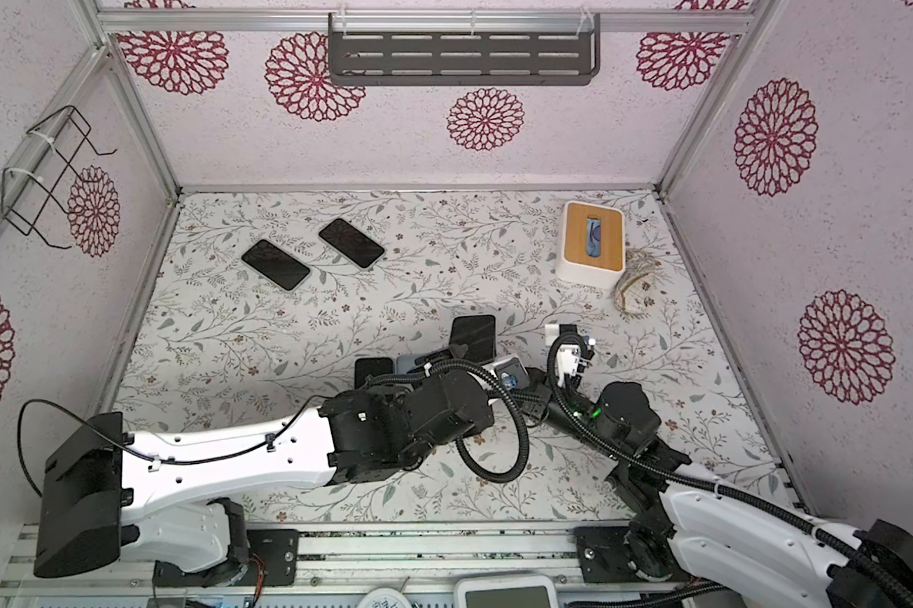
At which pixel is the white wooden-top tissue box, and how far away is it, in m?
(591, 239), 1.107 m
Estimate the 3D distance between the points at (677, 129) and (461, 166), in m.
0.484
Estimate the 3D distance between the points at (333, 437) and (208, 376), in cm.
52.5
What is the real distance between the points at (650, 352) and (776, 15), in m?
0.642
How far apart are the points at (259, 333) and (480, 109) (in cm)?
65.3
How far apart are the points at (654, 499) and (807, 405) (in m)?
0.456
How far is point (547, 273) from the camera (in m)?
1.092
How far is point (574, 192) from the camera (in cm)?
124.2
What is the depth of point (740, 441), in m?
0.875
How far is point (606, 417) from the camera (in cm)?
63.0
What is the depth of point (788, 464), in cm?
89.6
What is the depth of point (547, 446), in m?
0.864
